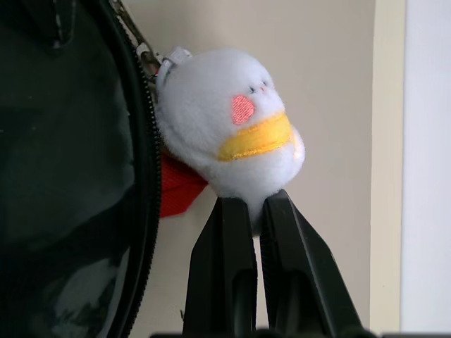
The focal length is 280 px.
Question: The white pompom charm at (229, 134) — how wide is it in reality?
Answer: 1.5 inches

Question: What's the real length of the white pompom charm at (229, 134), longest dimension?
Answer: 2.1 inches

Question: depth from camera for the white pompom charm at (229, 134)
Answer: 3.2 inches

